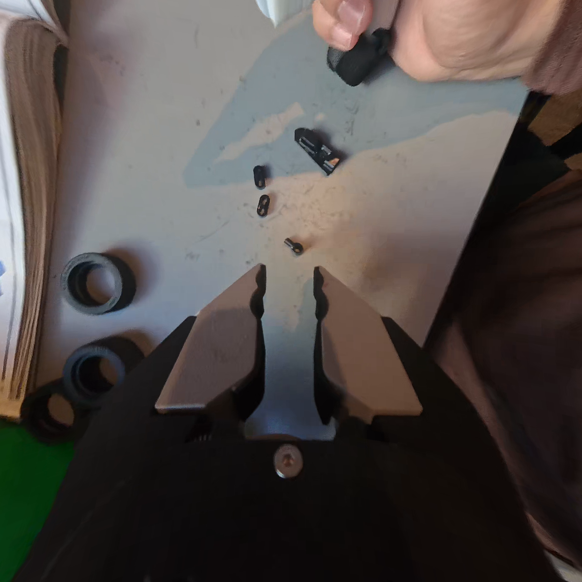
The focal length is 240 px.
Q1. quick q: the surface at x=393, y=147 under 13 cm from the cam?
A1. No

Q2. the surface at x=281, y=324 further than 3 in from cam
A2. Yes

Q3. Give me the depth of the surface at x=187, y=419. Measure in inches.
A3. Maybe 2.4 in.

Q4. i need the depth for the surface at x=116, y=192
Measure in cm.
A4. The surface at x=116, y=192 sits about 17.5 cm away.

